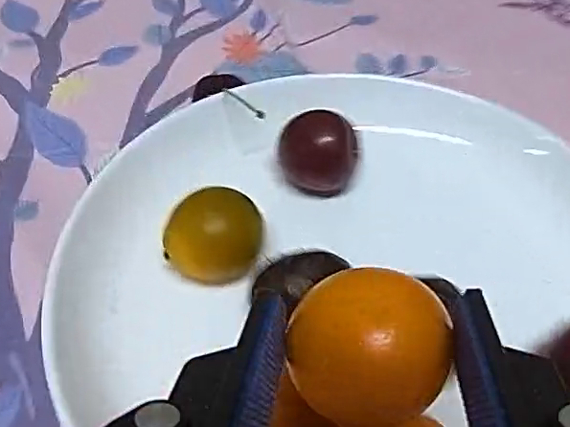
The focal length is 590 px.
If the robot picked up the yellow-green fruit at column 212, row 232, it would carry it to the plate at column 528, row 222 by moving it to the right in the frame.
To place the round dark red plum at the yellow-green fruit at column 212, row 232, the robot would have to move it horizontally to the left in the image.
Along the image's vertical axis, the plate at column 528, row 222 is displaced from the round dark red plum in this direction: down.
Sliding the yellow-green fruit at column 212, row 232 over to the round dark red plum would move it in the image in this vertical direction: up.
